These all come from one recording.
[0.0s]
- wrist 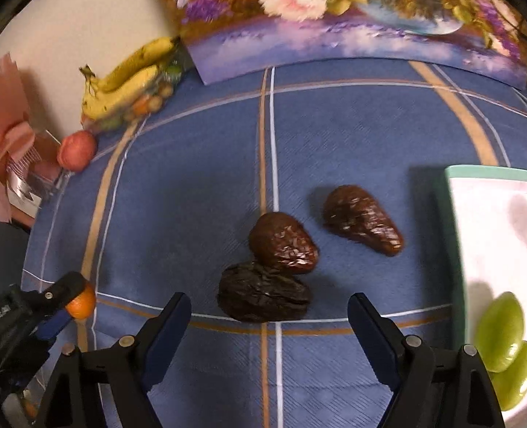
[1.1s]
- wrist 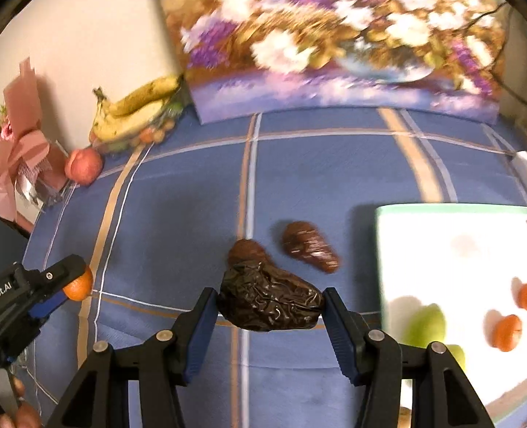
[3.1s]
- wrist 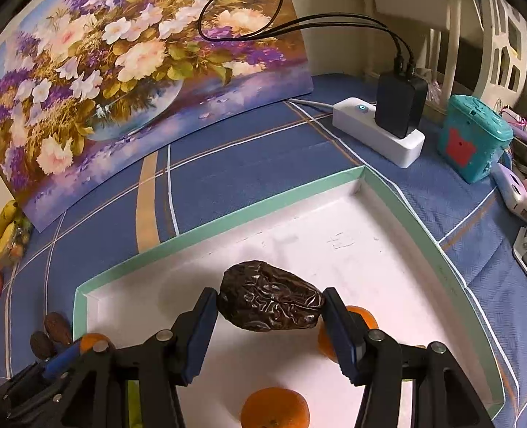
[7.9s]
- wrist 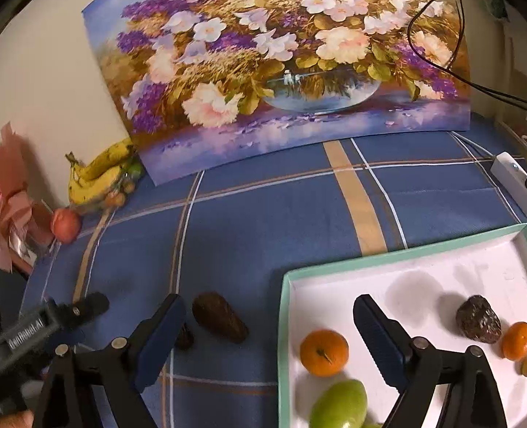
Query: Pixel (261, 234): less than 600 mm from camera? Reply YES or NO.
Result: YES.
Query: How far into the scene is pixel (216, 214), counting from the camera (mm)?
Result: 277
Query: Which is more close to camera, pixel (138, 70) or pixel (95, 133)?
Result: pixel (138, 70)
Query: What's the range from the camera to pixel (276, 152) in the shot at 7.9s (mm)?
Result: 330
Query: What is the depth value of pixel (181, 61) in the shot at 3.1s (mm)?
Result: 250
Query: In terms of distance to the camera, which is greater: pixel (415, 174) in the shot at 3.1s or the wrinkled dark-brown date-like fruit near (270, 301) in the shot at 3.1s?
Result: pixel (415, 174) in the shot at 3.1s
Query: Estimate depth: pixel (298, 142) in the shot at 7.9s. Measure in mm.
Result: 322
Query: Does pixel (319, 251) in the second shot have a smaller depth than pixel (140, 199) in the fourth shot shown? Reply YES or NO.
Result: YES.
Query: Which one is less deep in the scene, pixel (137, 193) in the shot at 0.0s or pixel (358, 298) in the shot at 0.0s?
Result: pixel (358, 298) in the shot at 0.0s
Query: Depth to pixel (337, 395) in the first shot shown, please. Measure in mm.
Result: 100
